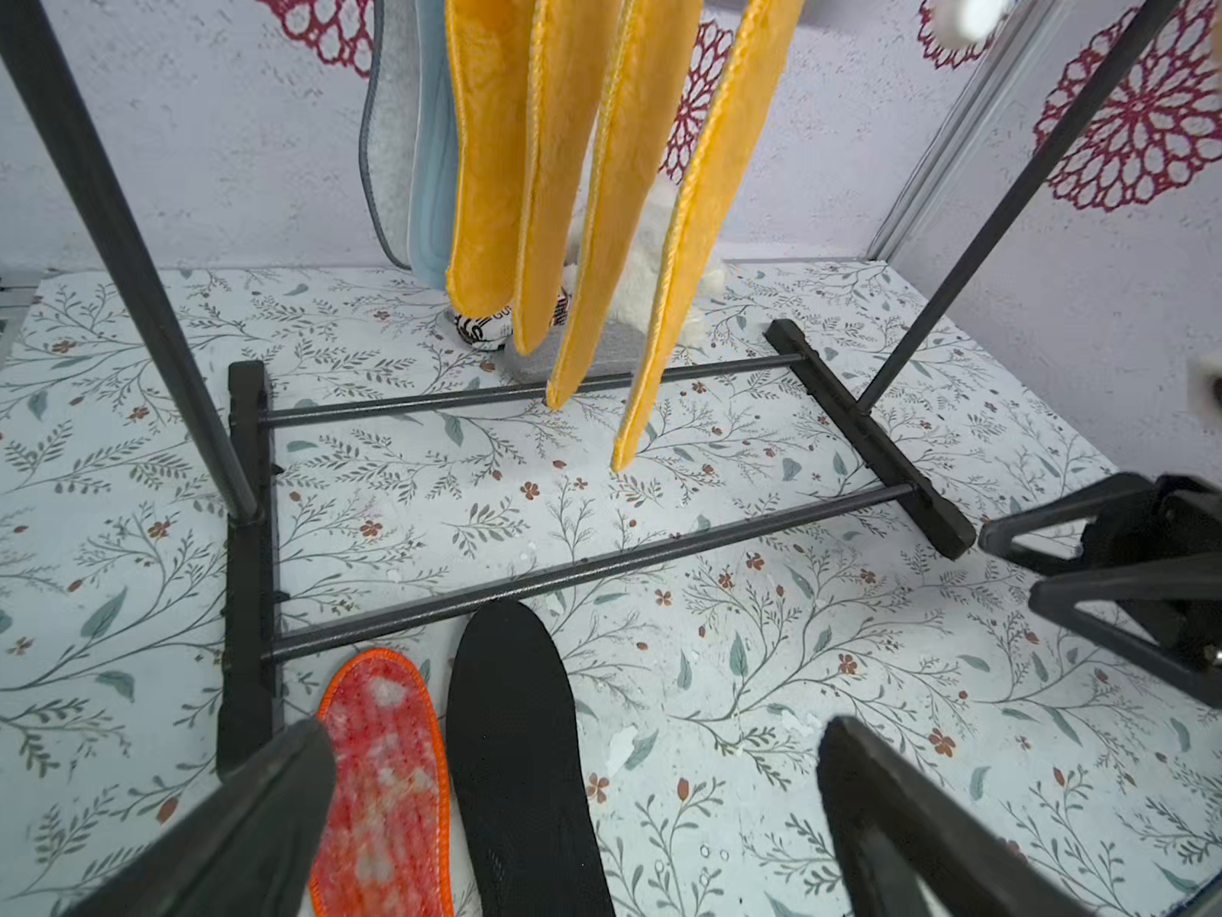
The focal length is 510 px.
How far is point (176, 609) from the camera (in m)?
0.322
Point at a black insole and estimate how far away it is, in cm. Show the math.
Pixel: (510, 698)
Endpoints: (450, 777), (578, 753)
Size in pixels = sqrt((578 - 450)^2 + (777 - 753)^2) = 130 px
Real size: about 7.2 cm
Distance from the camera = focal length * real size / size in pixels = 510 * 7.2 / 130 = 28.2 cm
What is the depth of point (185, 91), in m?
0.458
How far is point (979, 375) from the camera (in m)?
0.722
